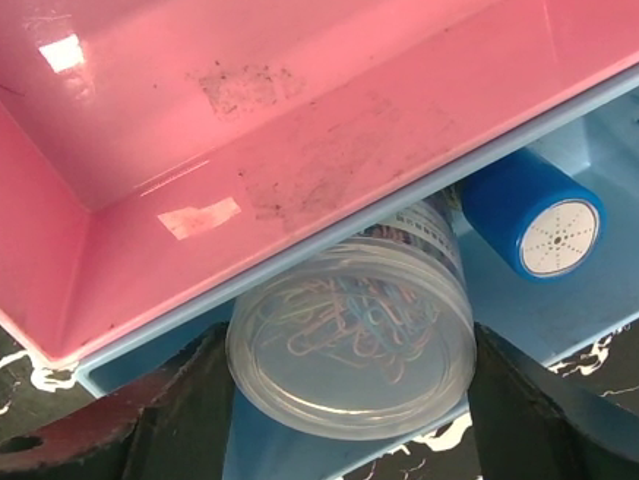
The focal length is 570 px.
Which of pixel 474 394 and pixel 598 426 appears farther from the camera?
pixel 474 394

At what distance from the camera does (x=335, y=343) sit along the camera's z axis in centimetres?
13.0

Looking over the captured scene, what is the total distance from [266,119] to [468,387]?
0.10 meters

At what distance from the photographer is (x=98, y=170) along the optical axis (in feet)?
0.57

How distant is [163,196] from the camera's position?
171mm

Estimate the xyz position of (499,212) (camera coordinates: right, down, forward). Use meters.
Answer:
(0.047, -0.007, 0.147)

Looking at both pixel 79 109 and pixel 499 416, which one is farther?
pixel 79 109

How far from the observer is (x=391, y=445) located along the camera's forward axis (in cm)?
15.4

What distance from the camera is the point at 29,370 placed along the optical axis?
0.673ft

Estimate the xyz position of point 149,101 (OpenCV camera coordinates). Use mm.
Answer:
(-48, -39, 169)

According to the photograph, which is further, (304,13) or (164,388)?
(304,13)

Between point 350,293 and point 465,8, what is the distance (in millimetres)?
105

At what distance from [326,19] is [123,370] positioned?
4.37 inches

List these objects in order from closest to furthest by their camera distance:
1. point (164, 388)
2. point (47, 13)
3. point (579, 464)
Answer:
point (579, 464), point (164, 388), point (47, 13)

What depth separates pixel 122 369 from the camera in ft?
0.43

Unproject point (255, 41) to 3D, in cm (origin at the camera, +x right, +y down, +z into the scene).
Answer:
(-1.8, -5.7, 16.8)

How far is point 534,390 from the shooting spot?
0.09 m

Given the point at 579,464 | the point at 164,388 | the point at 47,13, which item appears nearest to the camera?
the point at 579,464

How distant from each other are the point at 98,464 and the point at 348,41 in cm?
13.9

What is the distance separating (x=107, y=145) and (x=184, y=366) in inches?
3.43

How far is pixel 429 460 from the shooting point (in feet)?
0.90

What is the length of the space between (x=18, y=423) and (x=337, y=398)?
14.3cm

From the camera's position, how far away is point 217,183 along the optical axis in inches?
6.30
